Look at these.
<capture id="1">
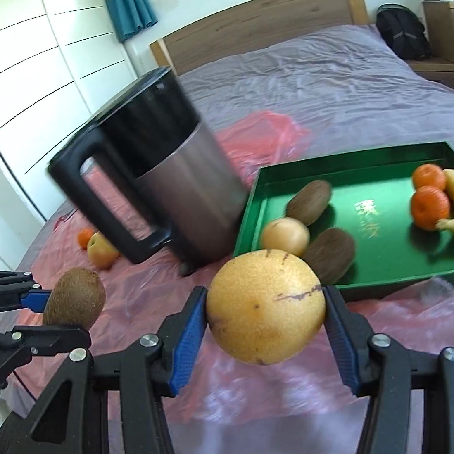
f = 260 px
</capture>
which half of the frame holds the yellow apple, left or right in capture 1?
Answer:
left
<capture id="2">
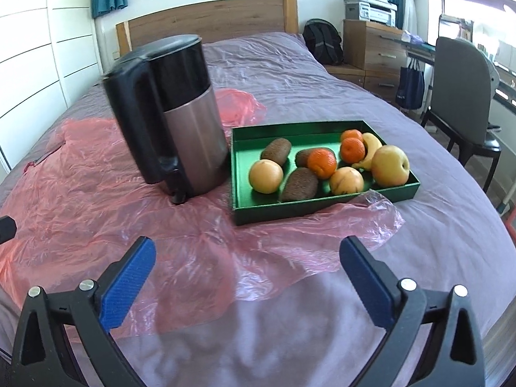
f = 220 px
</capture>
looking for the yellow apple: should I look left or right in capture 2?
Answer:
right
